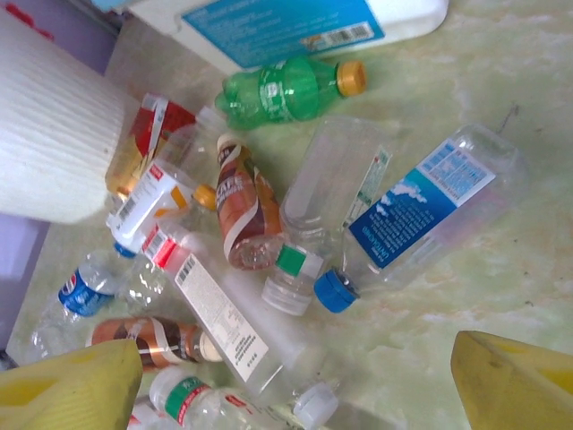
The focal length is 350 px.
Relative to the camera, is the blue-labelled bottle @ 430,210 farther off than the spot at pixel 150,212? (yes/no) no
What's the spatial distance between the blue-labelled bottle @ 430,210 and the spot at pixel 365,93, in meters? 0.167 m
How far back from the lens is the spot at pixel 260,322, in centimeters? 26.9 cm
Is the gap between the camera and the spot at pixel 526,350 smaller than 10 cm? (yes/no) yes
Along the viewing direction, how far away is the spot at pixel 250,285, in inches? 11.7 in
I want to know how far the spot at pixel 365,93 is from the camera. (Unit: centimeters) 33.8 cm
